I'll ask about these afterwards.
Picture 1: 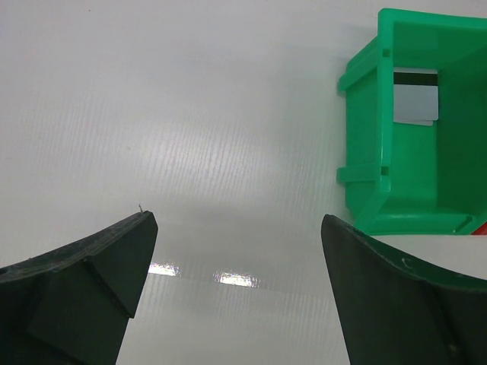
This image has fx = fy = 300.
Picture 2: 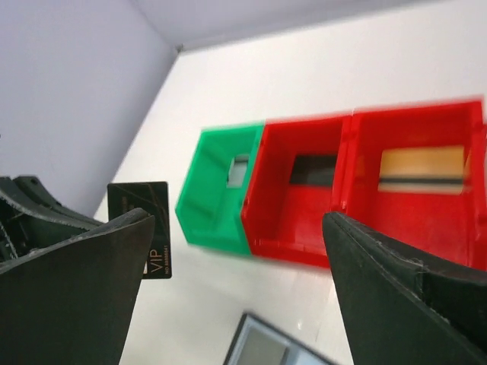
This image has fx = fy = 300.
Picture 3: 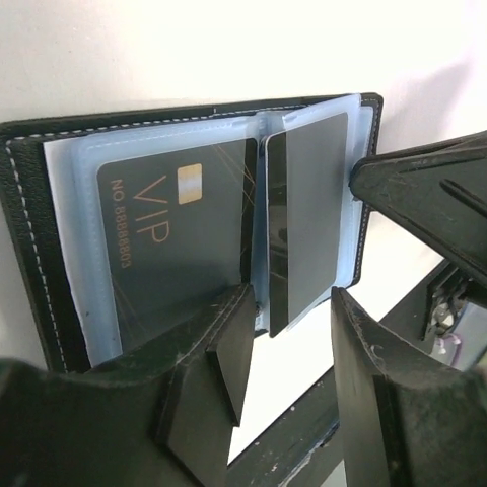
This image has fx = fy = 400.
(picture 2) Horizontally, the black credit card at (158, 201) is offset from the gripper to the left.
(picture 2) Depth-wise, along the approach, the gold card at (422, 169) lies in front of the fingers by 149 mm.
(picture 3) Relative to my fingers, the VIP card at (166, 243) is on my left.
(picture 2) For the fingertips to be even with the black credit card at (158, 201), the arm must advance 68 mm.
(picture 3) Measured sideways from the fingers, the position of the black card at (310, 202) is 7 mm right.
